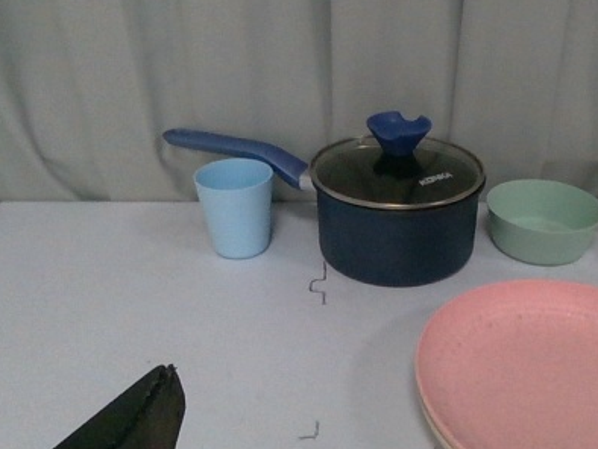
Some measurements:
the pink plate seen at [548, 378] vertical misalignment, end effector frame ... 25 cm down.
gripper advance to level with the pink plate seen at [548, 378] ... 27 cm.
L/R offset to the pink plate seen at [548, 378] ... 13 cm to the right.
